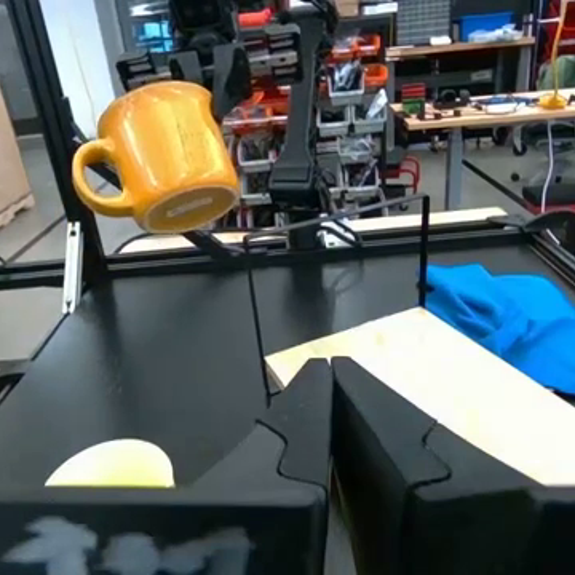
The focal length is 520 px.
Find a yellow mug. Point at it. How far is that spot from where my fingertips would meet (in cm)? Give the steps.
Where the fingertips would meet: pixel (331, 376), depth ~ 10.9 cm
Yellow mug: pixel (158, 141), depth ~ 41.7 cm
Ahead = object depth - fingertip depth = 41.7 - 10.9 = 30.8 cm
Right of the fingertips ~ -10.9 cm
Down from the fingertips ~ -13.8 cm
Total distance = sqrt(ahead**2 + right**2 + down**2) = sqrt(30.8**2 + (-10.9)**2 + (-13.8)**2) = 35.5 cm
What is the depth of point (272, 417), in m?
0.075
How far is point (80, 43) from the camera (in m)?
4.644
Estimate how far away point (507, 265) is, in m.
0.732
